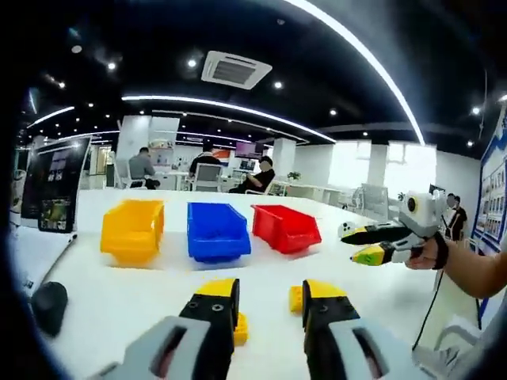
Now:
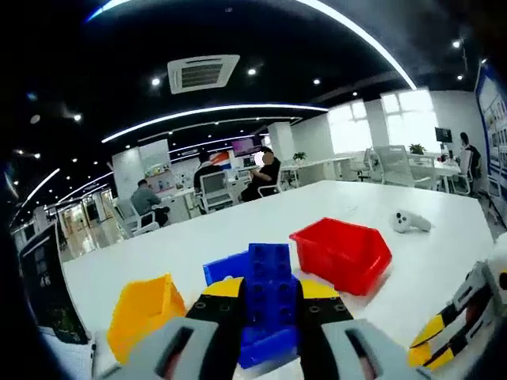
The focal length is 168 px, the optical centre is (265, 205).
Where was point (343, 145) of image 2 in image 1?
[339, 179]
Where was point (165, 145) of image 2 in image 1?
[176, 124]
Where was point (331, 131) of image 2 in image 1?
[332, 162]
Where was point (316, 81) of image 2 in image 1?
[333, 112]
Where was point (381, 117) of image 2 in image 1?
[382, 162]
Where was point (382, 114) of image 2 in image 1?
[384, 160]
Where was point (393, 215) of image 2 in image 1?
[341, 224]
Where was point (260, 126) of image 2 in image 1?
[268, 137]
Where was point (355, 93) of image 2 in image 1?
[365, 134]
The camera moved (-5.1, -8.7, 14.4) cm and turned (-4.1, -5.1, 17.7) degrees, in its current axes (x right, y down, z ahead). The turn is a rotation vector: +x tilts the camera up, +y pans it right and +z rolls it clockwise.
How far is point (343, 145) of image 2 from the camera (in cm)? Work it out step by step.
Match in image 1: (339, 179)
Lens distortion: too large to triangulate
Estimated depth ≈ 473.6 cm
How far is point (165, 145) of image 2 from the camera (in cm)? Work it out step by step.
Match in image 1: (176, 124)
Lens distortion: too large to triangulate
Estimated depth ≈ 326.7 cm
